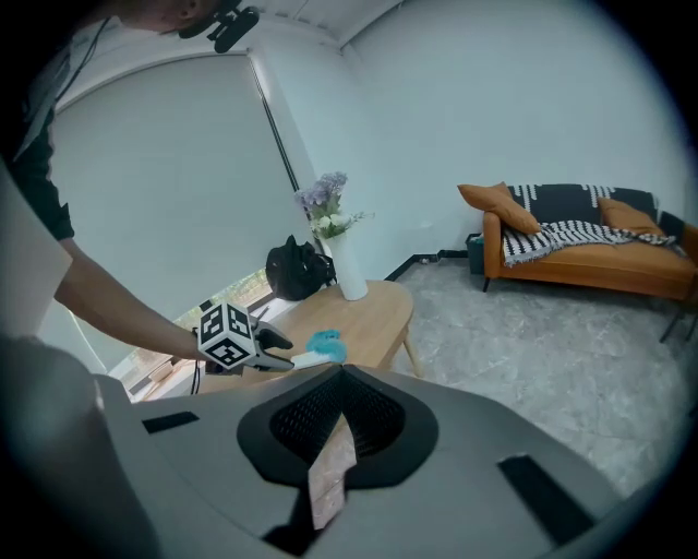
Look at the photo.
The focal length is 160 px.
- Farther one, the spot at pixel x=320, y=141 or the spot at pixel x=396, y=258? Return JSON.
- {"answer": "spot at pixel x=396, y=258"}
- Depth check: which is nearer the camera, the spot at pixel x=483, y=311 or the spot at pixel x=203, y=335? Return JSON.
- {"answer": "spot at pixel x=203, y=335"}
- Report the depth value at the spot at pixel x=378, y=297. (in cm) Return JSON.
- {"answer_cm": 55.8}
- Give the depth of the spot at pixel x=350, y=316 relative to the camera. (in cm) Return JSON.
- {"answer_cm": 51.8}
